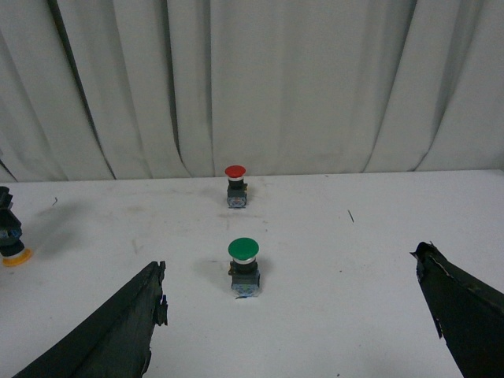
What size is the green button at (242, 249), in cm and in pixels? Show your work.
Real span ≈ 3.7 cm
Edge pixels: (228, 249), (258, 249)
Span in pixels = 258 − 228 = 30 px
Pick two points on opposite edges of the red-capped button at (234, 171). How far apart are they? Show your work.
Real span ≈ 3.7 cm
Edge pixels: (224, 171), (245, 171)
Span in pixels = 245 − 224 = 21 px
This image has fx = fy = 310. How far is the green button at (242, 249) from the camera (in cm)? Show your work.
Distance from the camera = focal length × real span ÷ span in pixels = 310 × 3.7 ÷ 30 = 38.2 cm
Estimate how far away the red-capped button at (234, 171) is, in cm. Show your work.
Distance from the camera = focal length × real span ÷ span in pixels = 310 × 3.7 ÷ 21 = 54.6 cm
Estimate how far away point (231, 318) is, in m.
0.387
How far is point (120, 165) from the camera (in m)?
0.682
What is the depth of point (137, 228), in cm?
55.2
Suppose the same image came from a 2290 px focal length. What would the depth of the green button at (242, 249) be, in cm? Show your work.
Distance from the camera = focal length × real span ÷ span in pixels = 2290 × 3.7 ÷ 30 = 282.4 cm
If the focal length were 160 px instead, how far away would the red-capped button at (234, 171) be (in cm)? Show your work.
Distance from the camera = focal length × real span ÷ span in pixels = 160 × 3.7 ÷ 21 = 28.2 cm
